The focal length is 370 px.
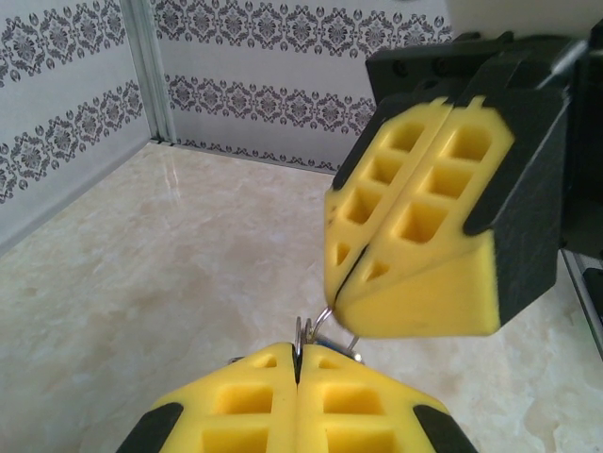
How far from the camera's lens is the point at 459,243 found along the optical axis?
0.079 metres

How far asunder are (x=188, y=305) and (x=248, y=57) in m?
0.455

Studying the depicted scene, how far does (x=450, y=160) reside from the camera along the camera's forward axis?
0.091 m

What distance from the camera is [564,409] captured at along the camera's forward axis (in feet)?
1.090

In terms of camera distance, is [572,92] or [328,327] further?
[328,327]

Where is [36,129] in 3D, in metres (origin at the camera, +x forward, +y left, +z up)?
(0.529, 0.374, 0.144)

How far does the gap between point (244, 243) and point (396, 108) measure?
40.4cm

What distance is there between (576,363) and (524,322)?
0.057m

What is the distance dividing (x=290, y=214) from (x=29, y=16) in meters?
0.439

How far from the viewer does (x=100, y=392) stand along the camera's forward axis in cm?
33.8

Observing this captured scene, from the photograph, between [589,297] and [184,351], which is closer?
[184,351]

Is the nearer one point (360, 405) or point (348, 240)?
point (360, 405)

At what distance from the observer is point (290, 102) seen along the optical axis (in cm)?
67.8

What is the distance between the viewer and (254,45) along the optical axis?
0.634 metres

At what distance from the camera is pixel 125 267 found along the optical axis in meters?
0.460

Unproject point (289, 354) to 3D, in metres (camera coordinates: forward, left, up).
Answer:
(0.084, 0.001, -0.028)

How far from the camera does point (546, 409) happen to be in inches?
13.07
